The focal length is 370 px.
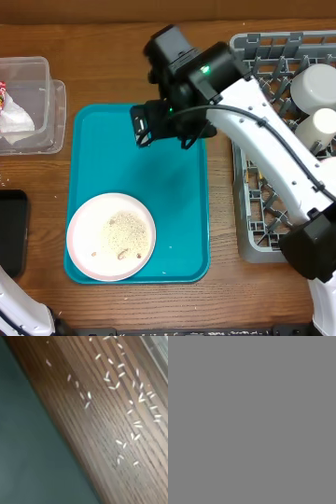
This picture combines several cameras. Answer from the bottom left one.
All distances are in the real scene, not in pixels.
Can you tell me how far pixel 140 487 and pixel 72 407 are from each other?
3.75 inches

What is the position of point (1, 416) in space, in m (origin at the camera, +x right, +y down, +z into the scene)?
(-0.078, -0.003, 0.342)

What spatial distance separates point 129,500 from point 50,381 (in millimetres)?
131

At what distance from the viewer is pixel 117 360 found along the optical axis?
33.4cm

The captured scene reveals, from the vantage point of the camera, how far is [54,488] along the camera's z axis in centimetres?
35.3

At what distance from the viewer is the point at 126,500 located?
355 millimetres

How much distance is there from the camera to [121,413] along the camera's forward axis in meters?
0.34

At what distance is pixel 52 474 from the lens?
0.35 m

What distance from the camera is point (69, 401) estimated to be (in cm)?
34.1

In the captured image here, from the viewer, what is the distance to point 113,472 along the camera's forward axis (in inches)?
13.82

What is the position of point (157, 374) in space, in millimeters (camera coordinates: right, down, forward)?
(62, -40, 335)

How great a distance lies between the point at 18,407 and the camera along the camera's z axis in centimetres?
34.1

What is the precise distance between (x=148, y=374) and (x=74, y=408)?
0.07 m

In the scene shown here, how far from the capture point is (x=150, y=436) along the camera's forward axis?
34.4cm

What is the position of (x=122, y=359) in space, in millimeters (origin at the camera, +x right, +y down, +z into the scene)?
(32, -54, 334)
